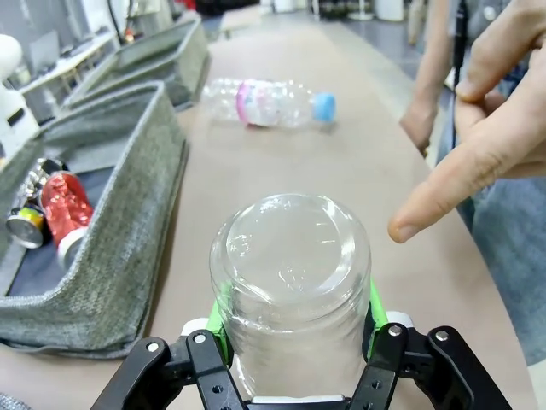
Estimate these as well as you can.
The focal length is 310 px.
Q1. What would you say the width of the bottle located at (260, 102) is?
a: 9.7 cm b: 2.9 cm c: 5.3 cm d: 17.5 cm
A1. c: 5.3 cm

Q2. How far does the red can lie from the point of view of this shot?
a: 23.4 cm b: 38.9 cm c: 14.1 cm
A2. a: 23.4 cm

Q3. Tell me the distance between the camera and the bottle located at (260, 102).
a: 160.3 cm b: 34.2 cm c: 74.0 cm
A3. b: 34.2 cm

